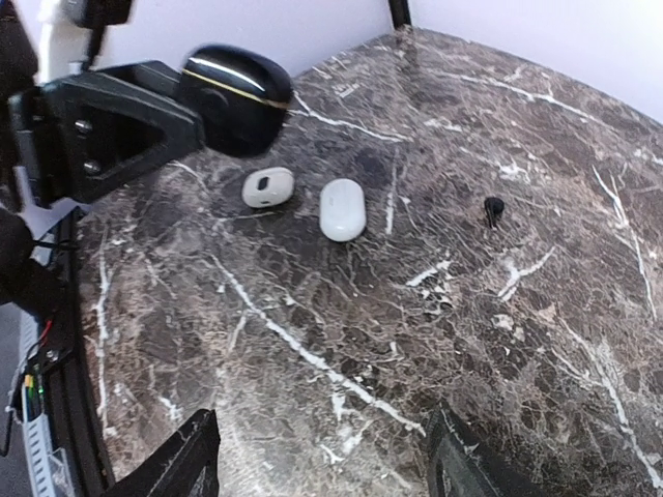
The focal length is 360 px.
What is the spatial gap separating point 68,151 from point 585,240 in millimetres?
366

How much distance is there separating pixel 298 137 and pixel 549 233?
30.7cm

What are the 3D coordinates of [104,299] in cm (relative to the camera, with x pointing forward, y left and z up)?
(35.4, 25.0, -5.8)

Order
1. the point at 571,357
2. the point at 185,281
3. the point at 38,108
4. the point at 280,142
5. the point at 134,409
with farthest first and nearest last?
1. the point at 280,142
2. the point at 185,281
3. the point at 134,409
4. the point at 571,357
5. the point at 38,108

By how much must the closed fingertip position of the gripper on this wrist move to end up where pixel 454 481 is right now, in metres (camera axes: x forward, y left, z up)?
(-0.017, -0.035, -0.011)

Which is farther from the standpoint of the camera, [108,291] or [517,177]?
[108,291]

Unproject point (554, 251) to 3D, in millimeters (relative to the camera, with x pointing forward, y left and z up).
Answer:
(247, -190, -1)

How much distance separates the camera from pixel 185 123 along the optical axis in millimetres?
132

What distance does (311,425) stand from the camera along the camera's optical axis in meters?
0.22

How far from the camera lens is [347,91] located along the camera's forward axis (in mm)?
471

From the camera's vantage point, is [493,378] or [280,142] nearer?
[493,378]

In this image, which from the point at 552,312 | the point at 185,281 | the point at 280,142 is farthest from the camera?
the point at 280,142

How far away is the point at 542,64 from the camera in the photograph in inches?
17.25

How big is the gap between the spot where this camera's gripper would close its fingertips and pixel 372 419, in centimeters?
14.1

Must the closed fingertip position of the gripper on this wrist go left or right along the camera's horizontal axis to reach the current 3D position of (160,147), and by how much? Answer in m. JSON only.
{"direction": "left", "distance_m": 0.073}

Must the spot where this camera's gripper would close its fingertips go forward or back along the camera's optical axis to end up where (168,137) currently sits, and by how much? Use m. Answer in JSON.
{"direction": "forward", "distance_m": 0.044}

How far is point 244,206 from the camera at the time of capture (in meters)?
0.38

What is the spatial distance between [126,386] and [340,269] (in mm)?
224

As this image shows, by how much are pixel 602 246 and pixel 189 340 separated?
14.41 inches

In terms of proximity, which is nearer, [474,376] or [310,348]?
[474,376]

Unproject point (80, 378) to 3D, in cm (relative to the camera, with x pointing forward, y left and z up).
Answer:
(29.5, 25.1, -13.4)

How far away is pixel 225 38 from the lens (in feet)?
1.64

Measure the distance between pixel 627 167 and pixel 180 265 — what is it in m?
0.48

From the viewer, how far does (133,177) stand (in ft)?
0.50

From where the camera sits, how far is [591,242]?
240 millimetres

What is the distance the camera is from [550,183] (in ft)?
0.94

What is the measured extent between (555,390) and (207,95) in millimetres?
261
